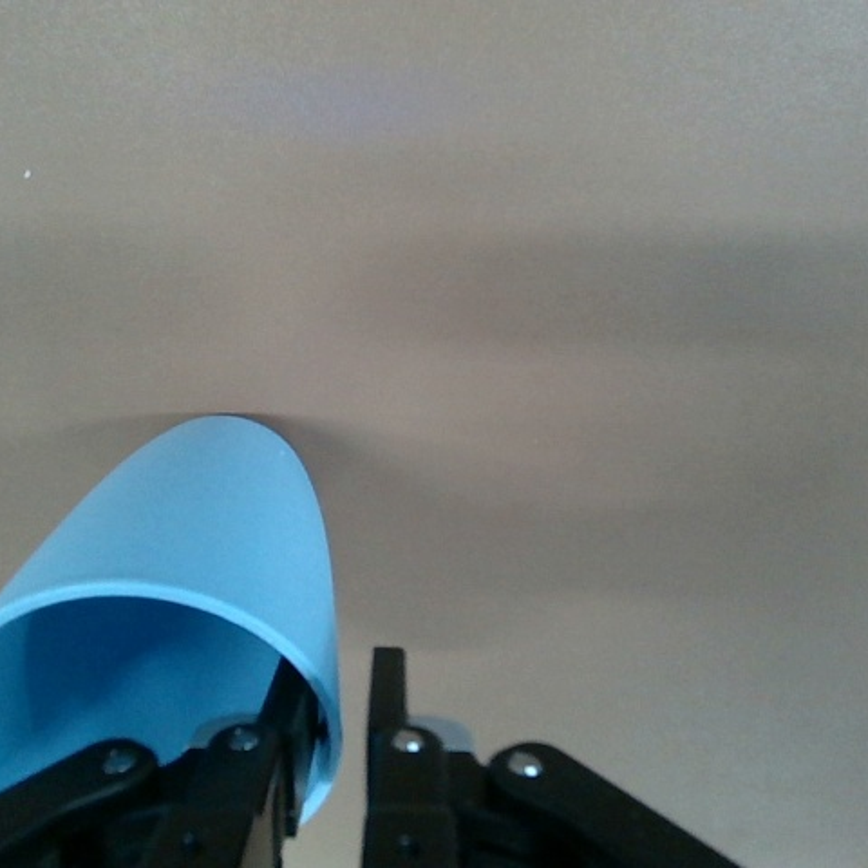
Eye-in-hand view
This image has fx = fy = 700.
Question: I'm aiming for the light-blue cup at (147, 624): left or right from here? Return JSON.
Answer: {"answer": "left"}

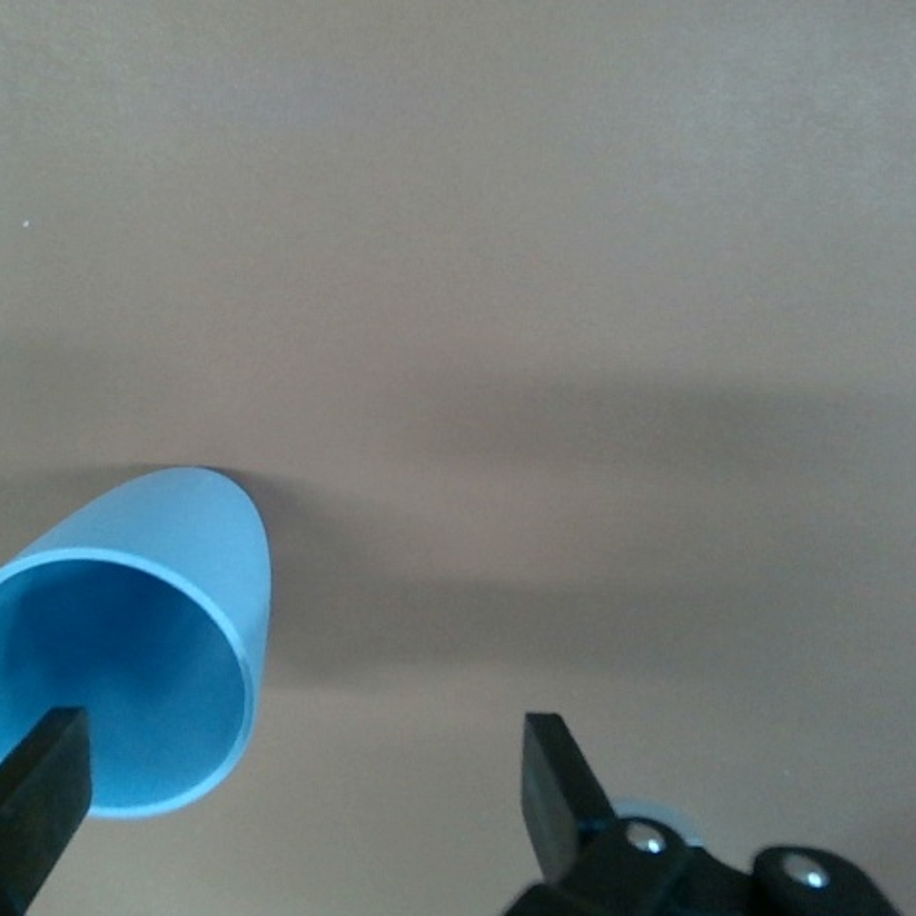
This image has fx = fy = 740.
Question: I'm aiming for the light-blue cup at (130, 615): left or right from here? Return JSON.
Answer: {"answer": "left"}

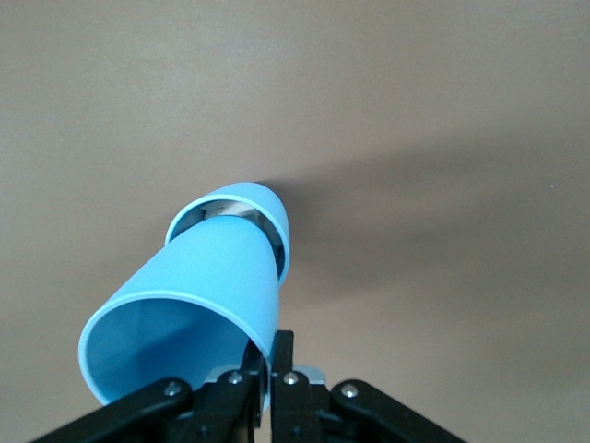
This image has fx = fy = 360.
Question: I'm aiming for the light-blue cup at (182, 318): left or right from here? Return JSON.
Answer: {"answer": "left"}

